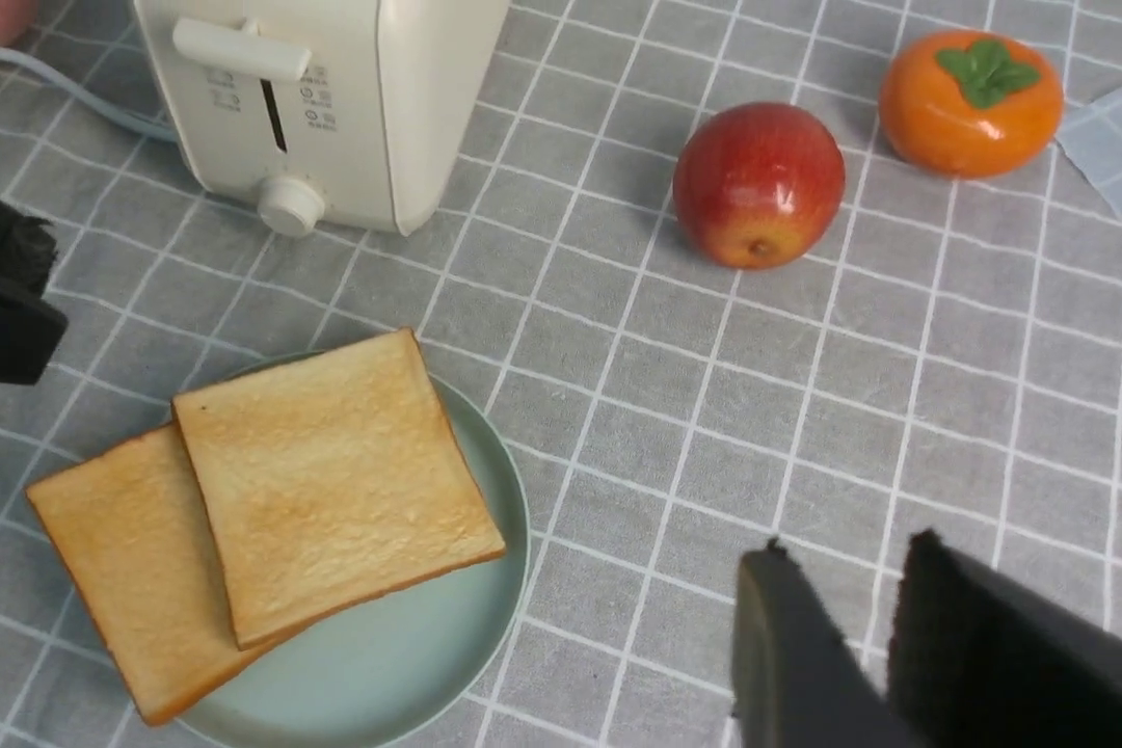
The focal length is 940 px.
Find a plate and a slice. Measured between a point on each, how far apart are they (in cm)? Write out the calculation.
Plate: at (371, 673), depth ≈ 41.0 cm
Slice: at (348, 515), depth ≈ 40.2 cm
Offset across the image ≈ 7.0 cm
Depth offset = 41.0 − 40.2 = 0.8 cm
Straight-line distance = √(offset across the image² + depth offset²) = √(7.0² + 0.8²) = 7.0 cm
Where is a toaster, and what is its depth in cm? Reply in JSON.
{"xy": [320, 89], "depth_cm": 39.8}
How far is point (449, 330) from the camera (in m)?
0.489
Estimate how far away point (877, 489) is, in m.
0.446
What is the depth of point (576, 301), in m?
0.494
